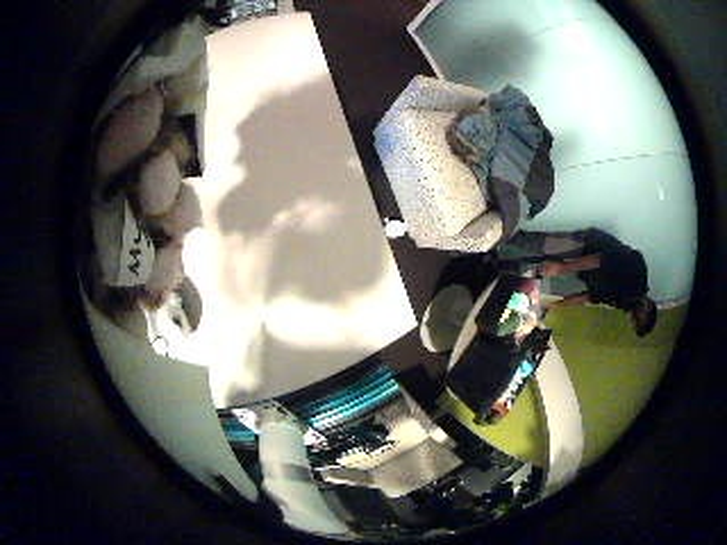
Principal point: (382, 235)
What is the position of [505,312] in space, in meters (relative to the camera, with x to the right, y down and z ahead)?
(0.594, 0.394, 0.685)

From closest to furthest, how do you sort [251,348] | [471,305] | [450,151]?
[251,348] → [450,151] → [471,305]

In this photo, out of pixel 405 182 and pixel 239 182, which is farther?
pixel 405 182

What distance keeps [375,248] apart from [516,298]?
35.29 inches

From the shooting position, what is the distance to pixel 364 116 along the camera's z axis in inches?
43.89

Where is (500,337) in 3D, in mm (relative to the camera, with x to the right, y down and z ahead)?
(584, 530, 670)

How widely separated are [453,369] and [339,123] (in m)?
1.101

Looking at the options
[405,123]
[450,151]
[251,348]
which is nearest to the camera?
[251,348]

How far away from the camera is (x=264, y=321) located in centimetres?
18.3

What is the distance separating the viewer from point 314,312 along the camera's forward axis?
8.46 inches

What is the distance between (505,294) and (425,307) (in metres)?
0.653

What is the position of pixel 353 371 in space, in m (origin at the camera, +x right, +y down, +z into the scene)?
(-0.065, 0.281, 0.283)

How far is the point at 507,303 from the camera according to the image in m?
0.708

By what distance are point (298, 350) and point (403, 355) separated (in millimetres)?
1281

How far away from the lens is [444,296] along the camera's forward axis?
131.1cm

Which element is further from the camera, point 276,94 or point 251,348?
point 276,94

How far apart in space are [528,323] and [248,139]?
4.333 feet

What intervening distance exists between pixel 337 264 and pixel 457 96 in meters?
0.975

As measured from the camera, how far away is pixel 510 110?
65.0 centimetres

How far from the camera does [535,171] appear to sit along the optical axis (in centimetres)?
70.9

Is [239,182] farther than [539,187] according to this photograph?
No

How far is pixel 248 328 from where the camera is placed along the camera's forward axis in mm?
172

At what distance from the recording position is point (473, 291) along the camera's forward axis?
151.6cm
